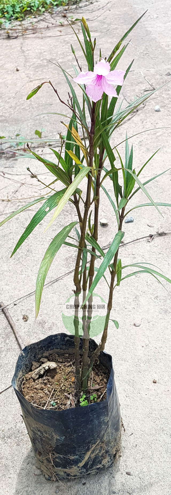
Measure the width of the black plastic planter bag from the image.
a) 0.220 meters
b) 0.145 meters
b
Which is nearest the camera out of the narrow green leaf at (49,261) and the black plastic planter bag?
a) the narrow green leaf
b) the black plastic planter bag
a
I need the width of the pink flower.
a) 0.032 meters
b) 0.073 meters
c) 0.048 meters
d) 0.021 meters
c
Tell me the actual length of the black plastic planter bag.
a) 0.062 meters
b) 0.094 meters
c) 0.143 meters
d) 0.217 meters
d
How far into the scene is the yellowing leaf at (69,193), counting from the camera?
a) 0.287 meters
b) 2.970 meters
c) 0.625 meters
d) 1.363 meters
c
How far is the black plastic planter bag at (70,426) from the narrow green leaf at (49,261)?
a) 0.079 meters
b) 0.154 meters
c) 0.301 meters
d) 0.040 meters
c
